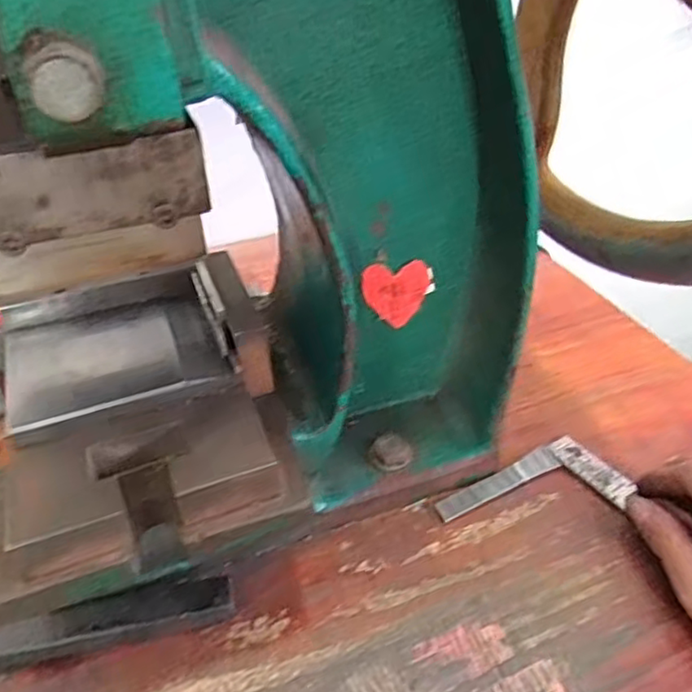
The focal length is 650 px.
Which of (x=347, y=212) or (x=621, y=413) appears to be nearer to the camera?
(x=347, y=212)

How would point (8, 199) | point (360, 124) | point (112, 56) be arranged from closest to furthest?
point (112, 56) < point (8, 199) < point (360, 124)

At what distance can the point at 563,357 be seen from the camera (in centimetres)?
47.3

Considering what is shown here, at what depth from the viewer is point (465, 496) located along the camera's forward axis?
0.377 meters

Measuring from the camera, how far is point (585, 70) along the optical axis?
1.299ft

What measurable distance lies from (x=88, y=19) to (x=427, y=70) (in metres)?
0.170

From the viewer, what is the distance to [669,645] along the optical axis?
0.987 feet

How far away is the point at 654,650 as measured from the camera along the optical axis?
300 mm

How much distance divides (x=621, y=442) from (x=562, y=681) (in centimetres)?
16.8

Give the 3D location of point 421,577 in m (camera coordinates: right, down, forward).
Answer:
(0.039, 0.120, 0.339)

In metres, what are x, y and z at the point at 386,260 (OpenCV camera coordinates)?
(0.022, -0.046, 0.344)

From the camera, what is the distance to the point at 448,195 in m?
0.339

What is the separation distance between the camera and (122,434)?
0.288 meters

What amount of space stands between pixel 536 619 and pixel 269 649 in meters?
0.129

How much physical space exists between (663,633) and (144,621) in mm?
245

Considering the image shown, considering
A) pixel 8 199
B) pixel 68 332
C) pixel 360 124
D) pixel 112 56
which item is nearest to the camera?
pixel 112 56

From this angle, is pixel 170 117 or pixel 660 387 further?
pixel 660 387

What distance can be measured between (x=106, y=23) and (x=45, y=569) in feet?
0.654

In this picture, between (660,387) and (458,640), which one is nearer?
(458,640)

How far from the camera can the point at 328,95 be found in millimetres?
283

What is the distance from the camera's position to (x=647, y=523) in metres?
0.338

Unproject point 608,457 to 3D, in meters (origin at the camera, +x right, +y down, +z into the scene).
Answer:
(0.167, 0.071, 0.408)
